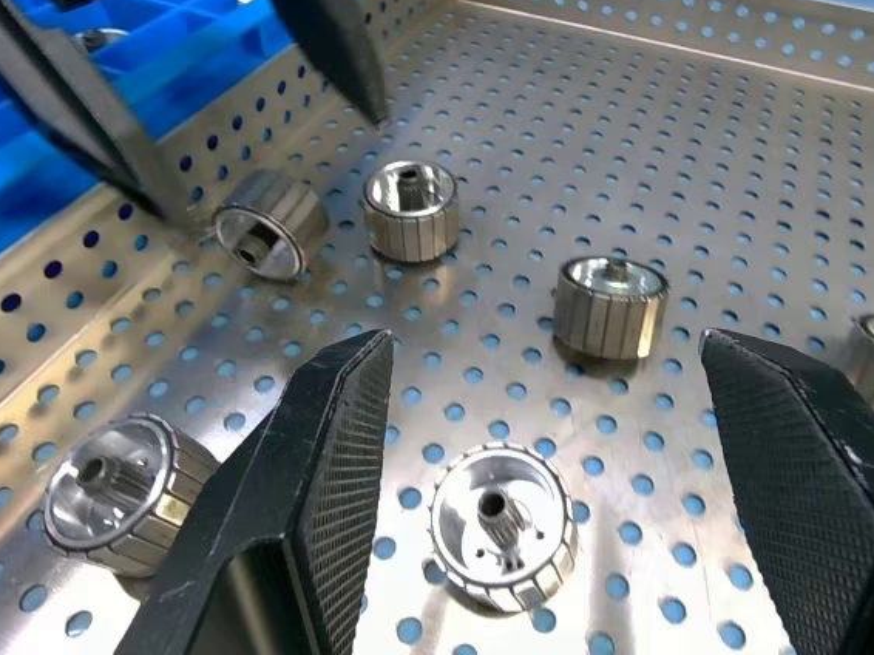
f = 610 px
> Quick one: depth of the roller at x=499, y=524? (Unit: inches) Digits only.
5.7
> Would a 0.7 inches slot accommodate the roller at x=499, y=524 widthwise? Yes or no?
No
